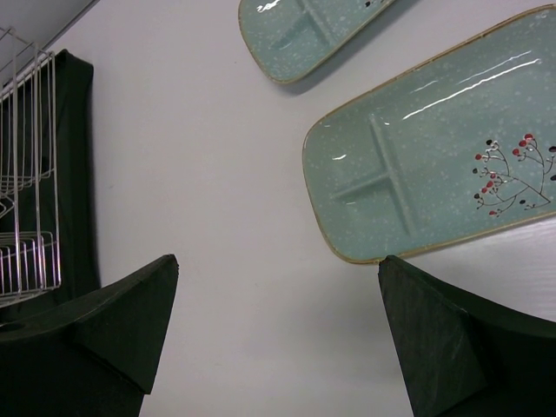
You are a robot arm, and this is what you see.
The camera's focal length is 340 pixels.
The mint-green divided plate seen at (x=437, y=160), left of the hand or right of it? Right.
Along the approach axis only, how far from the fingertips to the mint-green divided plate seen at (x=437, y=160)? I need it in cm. 12.1 centimeters.
